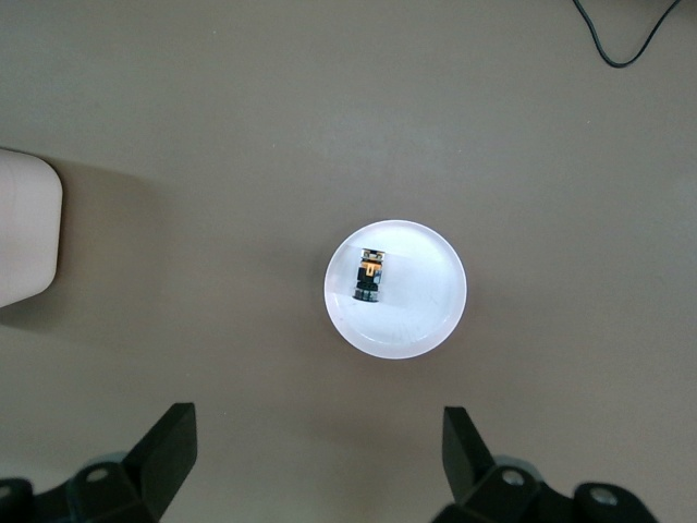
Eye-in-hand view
Give an estimate of the distance between the switch at x=370, y=275 and the plate at x=419, y=316.
[1] 6 in
[2] 11 in
[3] 4 in
[3]
what is distance of the switch at x=370, y=275 to the camera
[1] 5 in
[2] 21 in
[3] 44 in
[4] 10 in
[2]
What distance is the plate at x=419, y=316 from the camera at?
[1] 22 in
[2] 32 in
[1]
the depth at the spot at x=343, y=129?
[1] 5 in
[2] 10 in
[3] 21 in
[3]
How far is the spot at x=343, y=129 to the spot at x=561, y=205?
[1] 41 in
[2] 12 in
[3] 18 in
[4] 27 in
[2]
How far does the spot at x=561, y=205 lie from the point of view of this shot?
[1] 21 in
[2] 10 in
[1]
